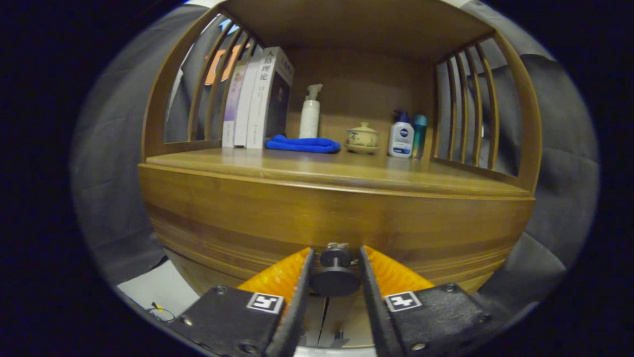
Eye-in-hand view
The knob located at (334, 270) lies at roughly 10.2 cm from the camera.
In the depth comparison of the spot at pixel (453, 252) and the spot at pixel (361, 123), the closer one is the spot at pixel (453, 252).
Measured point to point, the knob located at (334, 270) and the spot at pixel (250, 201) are 8.6 cm apart.
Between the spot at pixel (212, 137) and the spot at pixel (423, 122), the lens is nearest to the spot at pixel (212, 137).
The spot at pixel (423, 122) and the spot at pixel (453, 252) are 40.3 cm apart.
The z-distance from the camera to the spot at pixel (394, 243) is 12.7 cm.
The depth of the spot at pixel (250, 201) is 13.4 cm.
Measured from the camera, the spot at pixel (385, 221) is 12.3 cm away.
